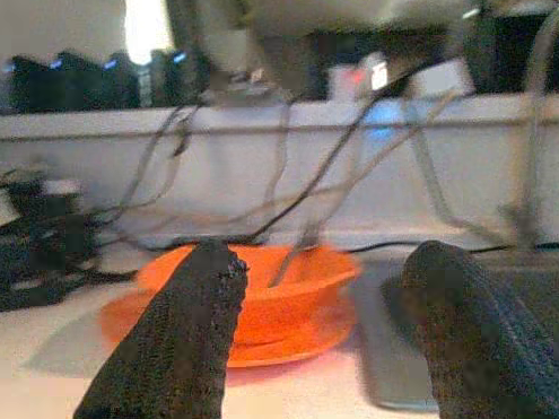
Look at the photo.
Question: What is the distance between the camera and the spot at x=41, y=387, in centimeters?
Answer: ~31.8 cm

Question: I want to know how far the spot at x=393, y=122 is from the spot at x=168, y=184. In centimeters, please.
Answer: ~36.5 cm

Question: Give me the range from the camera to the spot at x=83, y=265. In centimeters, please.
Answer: ~64.1 cm

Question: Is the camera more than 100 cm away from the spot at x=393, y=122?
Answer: no

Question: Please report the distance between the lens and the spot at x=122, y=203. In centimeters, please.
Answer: ~76.0 cm

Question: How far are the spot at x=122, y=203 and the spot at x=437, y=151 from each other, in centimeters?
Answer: ~50.9 cm

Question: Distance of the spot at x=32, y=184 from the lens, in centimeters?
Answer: ~69.8 cm

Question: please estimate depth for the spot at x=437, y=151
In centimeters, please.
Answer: ~68.5 cm

